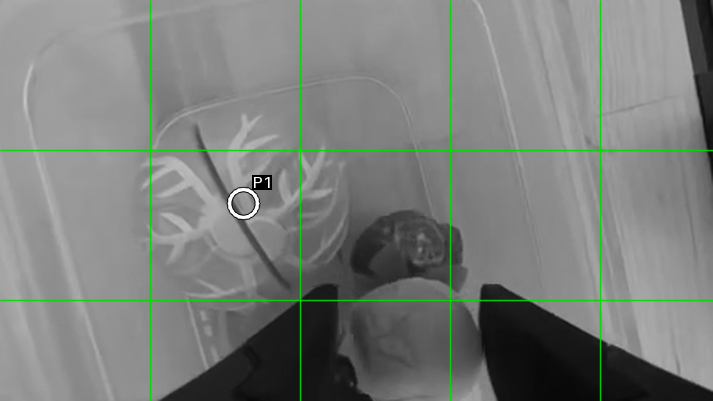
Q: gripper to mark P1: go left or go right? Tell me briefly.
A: Left for mark P1.
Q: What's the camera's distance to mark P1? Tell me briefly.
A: Maybe 10.2 cm.
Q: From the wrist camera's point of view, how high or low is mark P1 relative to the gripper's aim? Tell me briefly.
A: It's 2.5 cm up.
